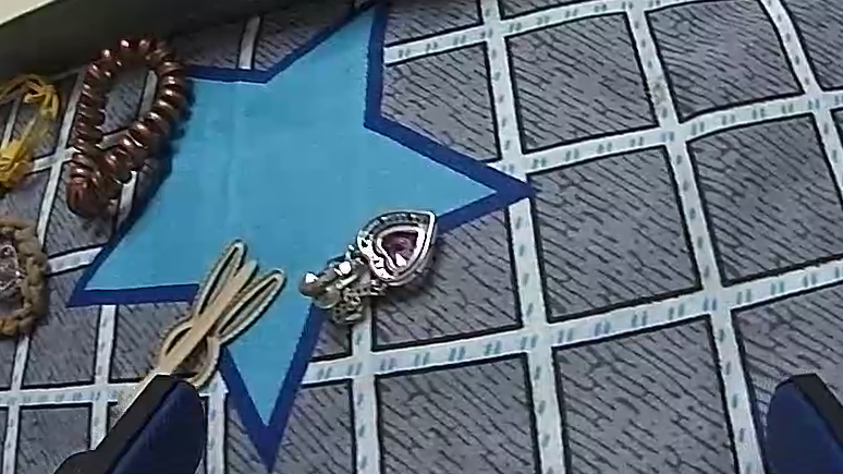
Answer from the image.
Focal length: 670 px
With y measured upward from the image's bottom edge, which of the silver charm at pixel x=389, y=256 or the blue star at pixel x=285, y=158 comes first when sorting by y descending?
the blue star

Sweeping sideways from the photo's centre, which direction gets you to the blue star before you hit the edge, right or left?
left

